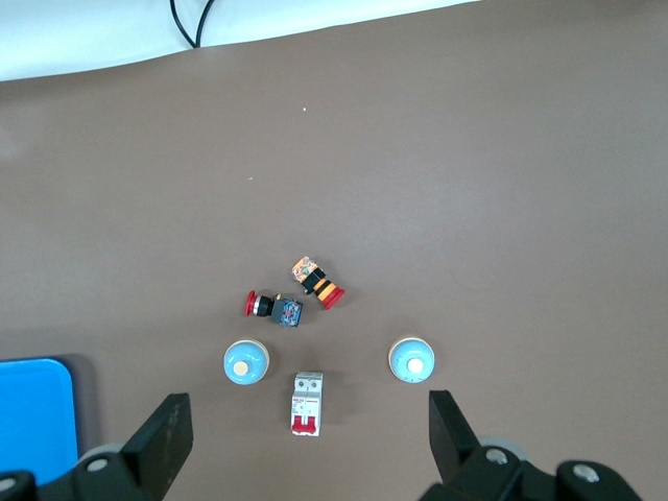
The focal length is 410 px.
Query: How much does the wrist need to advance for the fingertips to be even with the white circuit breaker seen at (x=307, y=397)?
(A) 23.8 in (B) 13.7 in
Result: B
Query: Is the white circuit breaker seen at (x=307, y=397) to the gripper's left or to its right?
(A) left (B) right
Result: A
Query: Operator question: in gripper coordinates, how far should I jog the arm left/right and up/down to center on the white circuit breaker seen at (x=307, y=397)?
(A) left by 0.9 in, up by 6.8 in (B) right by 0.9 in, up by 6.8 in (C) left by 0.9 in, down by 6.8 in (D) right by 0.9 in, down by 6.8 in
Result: C
